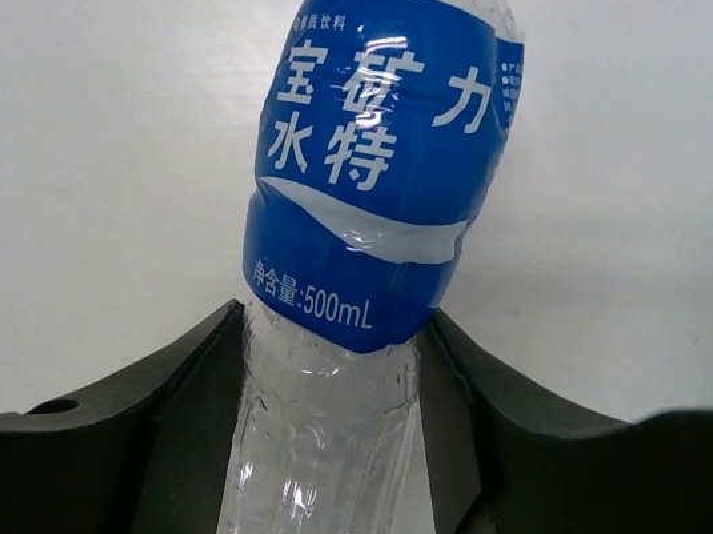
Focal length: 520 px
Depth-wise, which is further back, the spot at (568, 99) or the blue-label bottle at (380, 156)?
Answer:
spot at (568, 99)
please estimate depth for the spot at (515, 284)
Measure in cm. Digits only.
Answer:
21.5
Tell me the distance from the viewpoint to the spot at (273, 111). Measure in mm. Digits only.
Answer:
110
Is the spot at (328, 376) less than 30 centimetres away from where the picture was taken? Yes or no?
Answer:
Yes
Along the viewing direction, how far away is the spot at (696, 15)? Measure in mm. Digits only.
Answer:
194
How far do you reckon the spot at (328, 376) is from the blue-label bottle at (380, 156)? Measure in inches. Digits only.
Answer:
2.3
